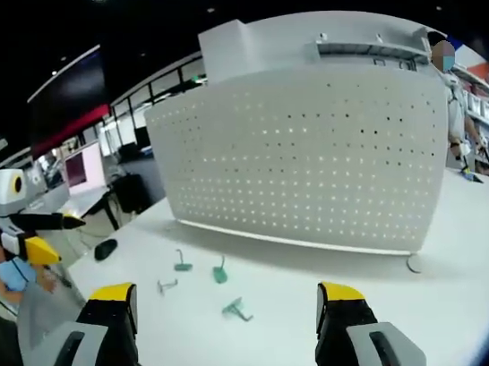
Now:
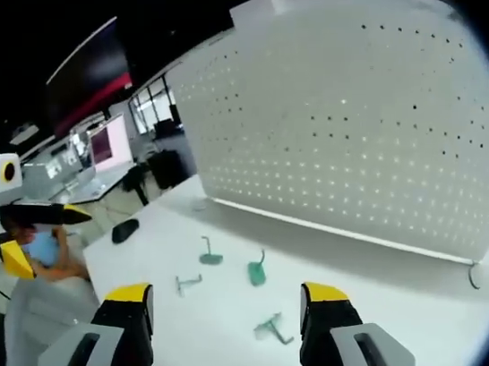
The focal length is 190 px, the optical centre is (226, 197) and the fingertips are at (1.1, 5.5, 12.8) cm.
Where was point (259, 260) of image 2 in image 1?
[220, 264]
